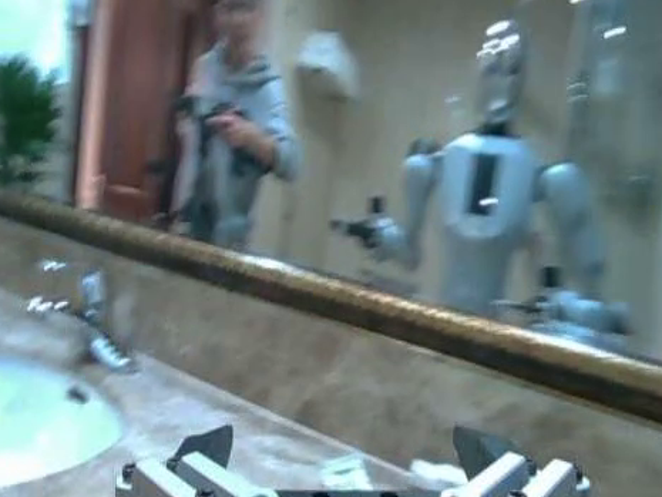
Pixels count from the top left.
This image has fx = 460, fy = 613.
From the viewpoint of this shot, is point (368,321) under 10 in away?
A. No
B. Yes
A. No
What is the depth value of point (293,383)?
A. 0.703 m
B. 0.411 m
A. 0.703 m
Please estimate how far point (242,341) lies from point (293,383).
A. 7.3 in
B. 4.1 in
B. 4.1 in
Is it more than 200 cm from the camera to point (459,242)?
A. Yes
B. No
B. No
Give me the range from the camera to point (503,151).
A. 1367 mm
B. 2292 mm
A. 1367 mm
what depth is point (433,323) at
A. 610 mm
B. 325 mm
A. 610 mm
